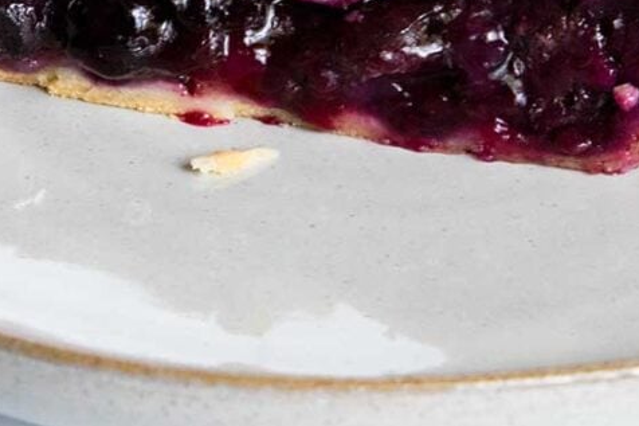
> Estimate the distance from the camera to the blueberry filling at (x=383, y=45). No need to be exact.
The blueberry filling at (x=383, y=45) sits about 14in away.
> From this vantage point, how far off is the pastry crumb at (x=232, y=161)? No need to be exact.
14in from the camera.
